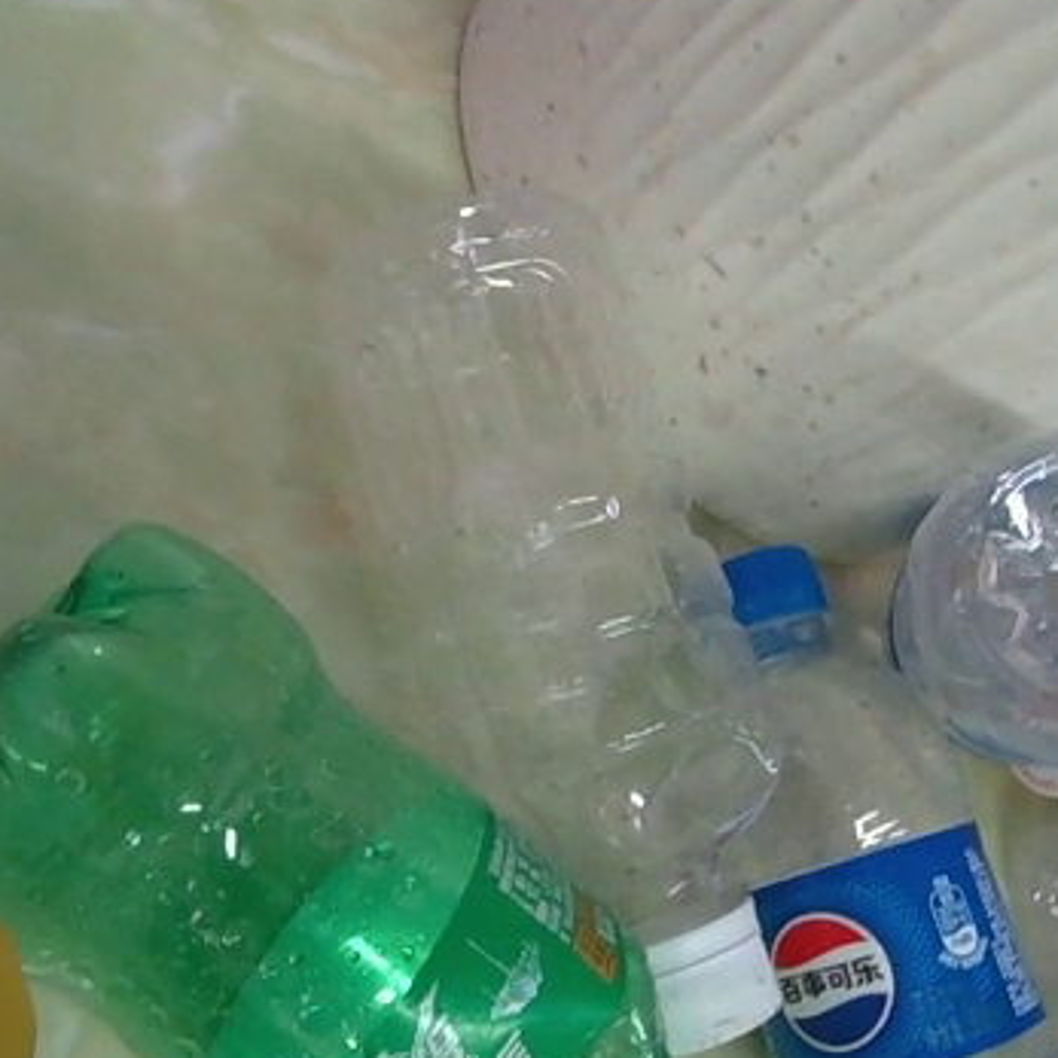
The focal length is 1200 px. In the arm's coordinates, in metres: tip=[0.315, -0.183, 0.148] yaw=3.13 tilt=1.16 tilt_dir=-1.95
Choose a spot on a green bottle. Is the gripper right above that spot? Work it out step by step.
Green bottle: pixel (318, 980)
Spot straight below the gripper: (223, 1009)
Offset right in the image ≈ 0.010 m
Offset up in the image ≈ 0.004 m
Image right, in the arm's axes = (cos(yaw), sin(yaw)) = (cos(3.13), sin(3.13)) = (-1.000, 0.012)
Image up, in the arm's axes = (-sin(yaw), cos(yaw)) = (-0.012, -1.000)
Move = offset right × image right + offset up × image up = 0.010 × (-1.000, 0.012) + 0.004 × (-0.012, -1.000) = (-0.010, -0.004) m
Goal = tip + move = (0.315, -0.183) + (-0.010, -0.004) = (0.305, -0.187) m
Distance to move = √((-0.010)² + (-0.004)²) = 0.011 m
Lined up (within 0.02 m)? 0.011 < 0.02, so yes
